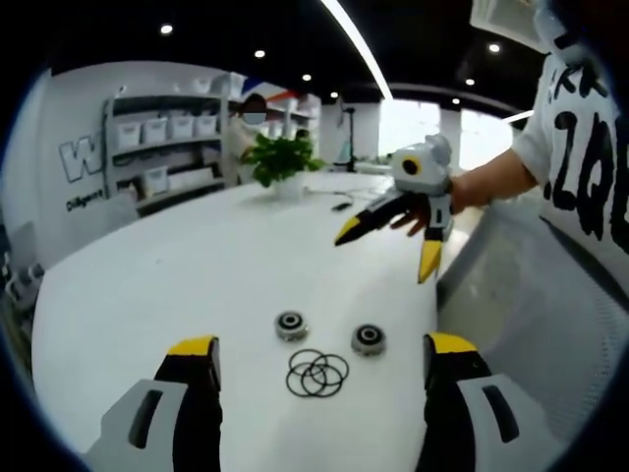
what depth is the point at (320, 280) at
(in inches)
It's 14.4 in away.

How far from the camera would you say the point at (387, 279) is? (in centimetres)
It's roughly 36.3 cm from the lens.

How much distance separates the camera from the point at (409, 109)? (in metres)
Depth: 3.990 m.

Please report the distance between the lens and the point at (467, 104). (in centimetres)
The depth is 318.0 cm.

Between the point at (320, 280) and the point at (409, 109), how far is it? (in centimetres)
~533.5 cm

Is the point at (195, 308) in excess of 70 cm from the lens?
No.

